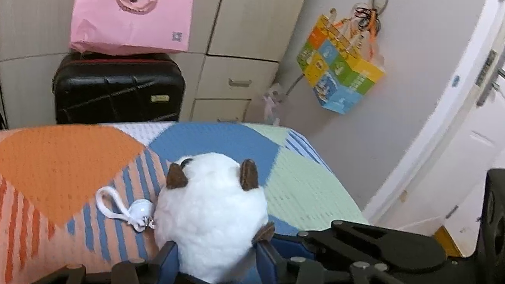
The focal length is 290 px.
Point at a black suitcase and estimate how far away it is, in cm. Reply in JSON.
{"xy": [95, 87], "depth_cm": 63.9}
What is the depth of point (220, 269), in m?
0.15
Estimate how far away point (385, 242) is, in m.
0.15
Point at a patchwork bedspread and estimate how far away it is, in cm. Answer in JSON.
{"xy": [37, 220], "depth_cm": 18.5}
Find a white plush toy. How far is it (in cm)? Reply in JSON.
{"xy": [212, 206], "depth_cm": 15.3}
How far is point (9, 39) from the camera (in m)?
0.60
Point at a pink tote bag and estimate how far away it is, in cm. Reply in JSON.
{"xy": [131, 7], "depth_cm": 61.3}
